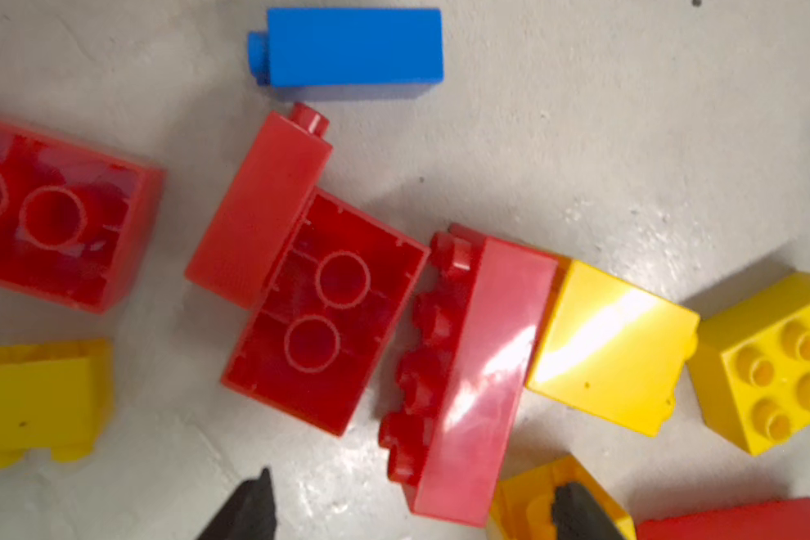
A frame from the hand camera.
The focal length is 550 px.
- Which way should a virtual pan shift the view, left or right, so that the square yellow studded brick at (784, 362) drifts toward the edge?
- left
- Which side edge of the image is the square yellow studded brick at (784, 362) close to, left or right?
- right
